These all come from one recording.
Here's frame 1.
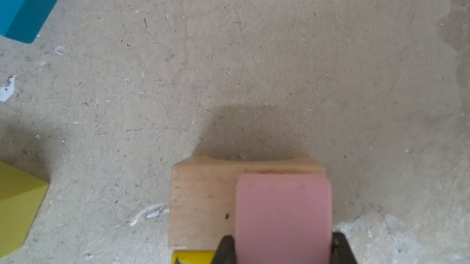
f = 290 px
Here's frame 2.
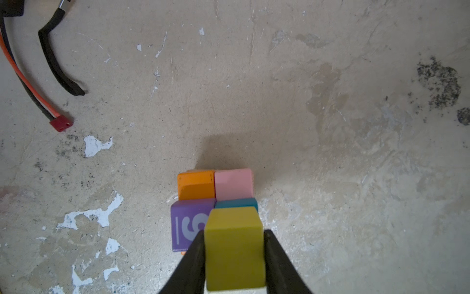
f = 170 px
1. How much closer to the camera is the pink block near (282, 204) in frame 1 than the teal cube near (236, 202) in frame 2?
0.035 meters
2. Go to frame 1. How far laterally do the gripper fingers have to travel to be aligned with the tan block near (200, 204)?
0.027 meters left
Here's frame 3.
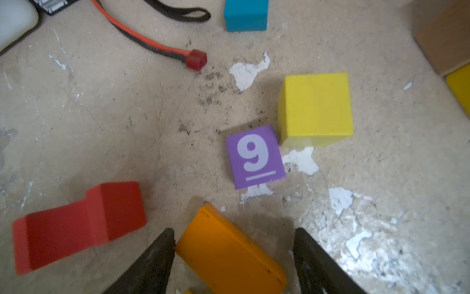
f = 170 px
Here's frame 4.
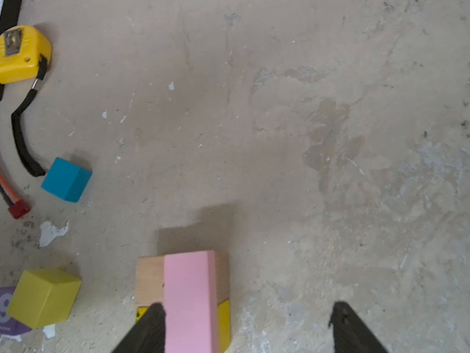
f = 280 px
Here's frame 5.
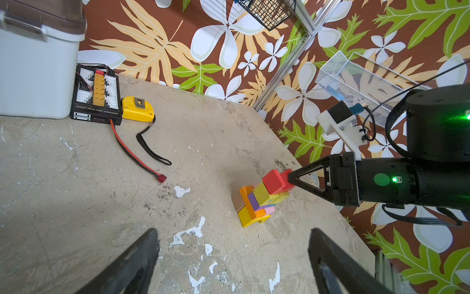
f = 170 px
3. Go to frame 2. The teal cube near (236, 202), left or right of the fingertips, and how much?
0.003 meters right
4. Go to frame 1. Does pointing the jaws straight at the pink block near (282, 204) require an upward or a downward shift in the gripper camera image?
up
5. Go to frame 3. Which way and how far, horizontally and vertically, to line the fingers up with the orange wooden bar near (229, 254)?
0.002 meters left, 0.002 meters down
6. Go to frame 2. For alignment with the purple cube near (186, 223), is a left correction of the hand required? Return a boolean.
true
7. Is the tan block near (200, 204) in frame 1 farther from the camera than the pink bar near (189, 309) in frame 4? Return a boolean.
false
